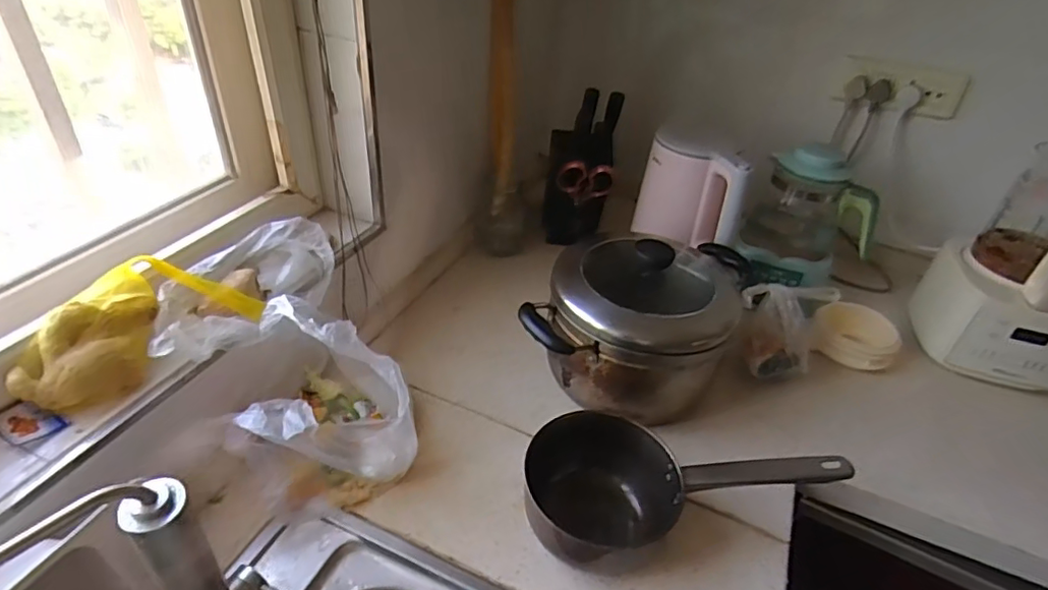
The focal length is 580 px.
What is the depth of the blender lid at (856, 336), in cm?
89.6
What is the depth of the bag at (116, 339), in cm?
56.2
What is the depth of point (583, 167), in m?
0.940
